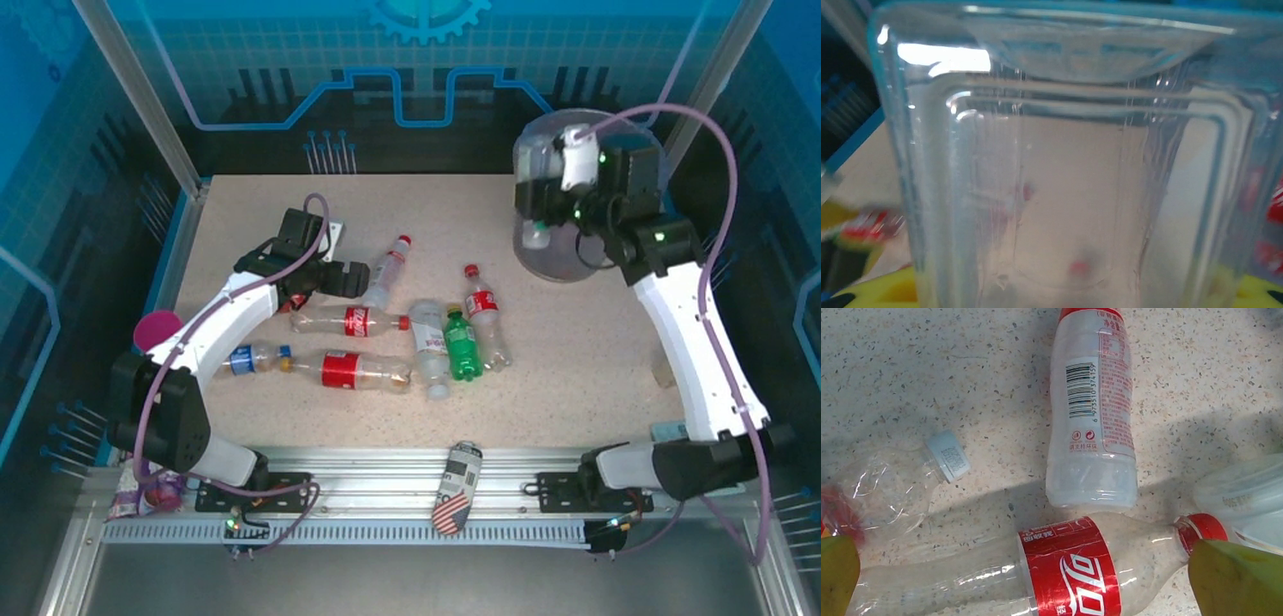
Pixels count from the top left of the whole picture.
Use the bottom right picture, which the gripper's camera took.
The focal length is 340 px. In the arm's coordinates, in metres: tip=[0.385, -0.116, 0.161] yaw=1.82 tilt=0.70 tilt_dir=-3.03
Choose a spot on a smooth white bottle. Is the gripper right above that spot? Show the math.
Smooth white bottle: at (1091, 398)
Going straight down, the gripper lands at: (1000, 526)
Error right in the picture ≈ 0.051 m
Error up in the picture ≈ 0.077 m
Picture right, in the arm's axes = (cos(yaw), sin(yaw)) = (cos(1.82), sin(1.82)) = (-0.247, 0.969)
Picture up, in the arm's axes = (-sin(yaw), cos(yaw)) = (-0.969, -0.247)
Move = error right × picture right + error up × picture up = 0.051 × (-0.247, 0.969) + 0.077 × (-0.969, -0.247) = (-0.087, 0.030) m
Target = tip + move = (0.385, -0.116) + (-0.087, 0.030) = (0.298, -0.086) m
Distance to move = √((-0.087)² + 0.030²) = 0.092 m
Lined up (within 0.02 m)? 0.092 ≥ 0.02, so no
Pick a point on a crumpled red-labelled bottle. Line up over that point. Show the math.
Crumpled red-labelled bottle: at (1064, 580)
Going straight down, the gripper lands at: (1000, 526)
Error right in the picture ≈ 0.032 m
Error up in the picture ≈ -0.024 m
Picture right, in the arm's axes = (cos(yaw), sin(yaw)) = (cos(1.82), sin(1.82)) = (-0.247, 0.969)
Picture up, in the arm's axes = (-sin(yaw), cos(yaw)) = (-0.969, -0.247)
Move = error right × picture right + error up × picture up = 0.032 × (-0.247, 0.969) + (-0.024) × (-0.969, -0.247) = (0.015, 0.037) m
Target = tip + move = (0.385, -0.116) + (0.015, 0.037) = (0.400, -0.079) m
Distance to move = √(0.015² + 0.037²) = 0.040 m
Lined up already (within 0.02 m)? 0.040 ≥ 0.02, so no
